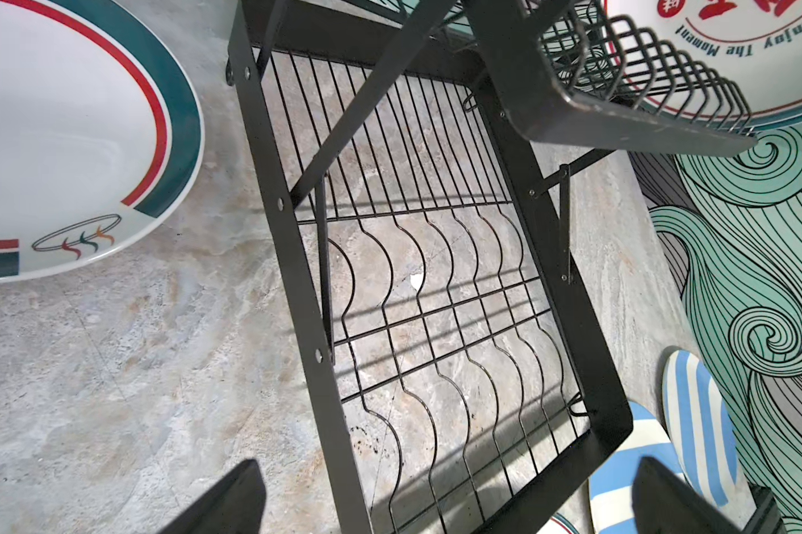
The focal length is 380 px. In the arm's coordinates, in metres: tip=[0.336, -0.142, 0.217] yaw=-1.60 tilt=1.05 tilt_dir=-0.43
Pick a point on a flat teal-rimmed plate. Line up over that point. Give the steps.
Flat teal-rimmed plate: pixel (29, 129)
Spot straight below the gripper: (271, 459)
Gap right in the picture ~ -0.169 m
Gap up in the picture ~ 0.165 m
Picture right, in the arm's axes = (cos(yaw), sin(yaw)) = (cos(-1.60), sin(-1.60)) = (-0.029, -1.000)
Picture up, in the arm's axes = (-sin(yaw), cos(yaw)) = (1.000, -0.029)
Move = gap right * picture right + gap up * picture up = -0.169 * (-0.029, -1.000) + 0.165 * (1.000, -0.029) = (0.170, 0.164) m
Goal = tip + move = (0.336, -0.142) + (0.170, 0.164) = (0.506, 0.022) m
Distance to move = sqrt(0.170**2 + 0.164**2) = 0.236 m
Already lined up (within 0.02 m)? 0.236 >= 0.02, so no
